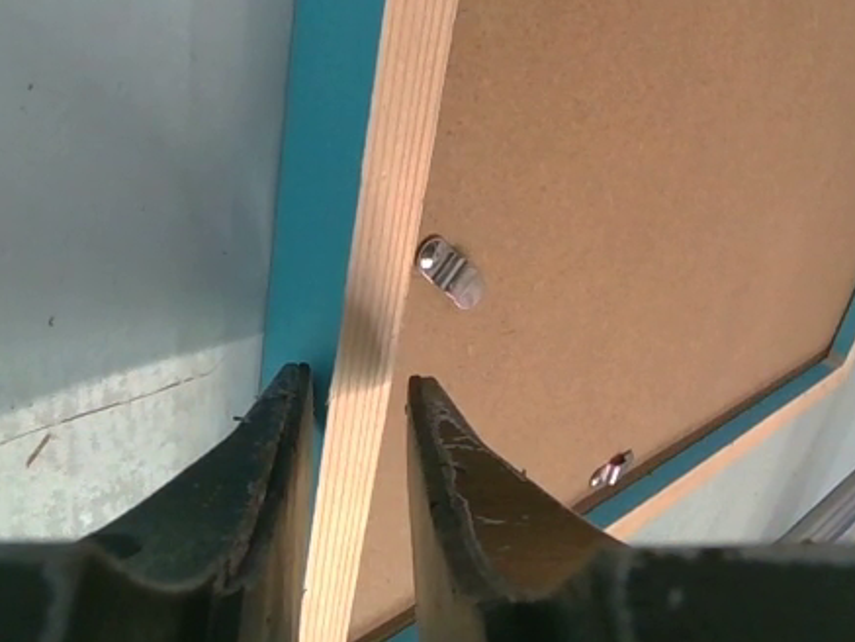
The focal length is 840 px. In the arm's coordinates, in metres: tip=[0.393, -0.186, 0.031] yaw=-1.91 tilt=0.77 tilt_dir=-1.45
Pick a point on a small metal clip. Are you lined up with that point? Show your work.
Small metal clip: pixel (449, 271)
Spot straight below the gripper: (360, 387)
Gap right in the picture ≈ 0.032 m
Gap up in the picture ≈ 0.007 m
Picture right, in the arm's axes = (cos(yaw), sin(yaw)) = (cos(-1.91), sin(-1.91)) = (-0.333, -0.943)
Picture up, in the arm's axes = (-sin(yaw), cos(yaw)) = (0.943, -0.333)
Move = gap right * picture right + gap up * picture up = 0.032 * (-0.333, -0.943) + 0.007 * (0.943, -0.333) = (-0.004, -0.033) m
Target = tip + move = (0.393, -0.186) + (-0.004, -0.033) = (0.389, -0.219) m
Distance to move = sqrt((-0.004)^2 + (-0.033)^2) = 0.033 m
Lined up (within 0.02 m)? 0.033 >= 0.02, so no
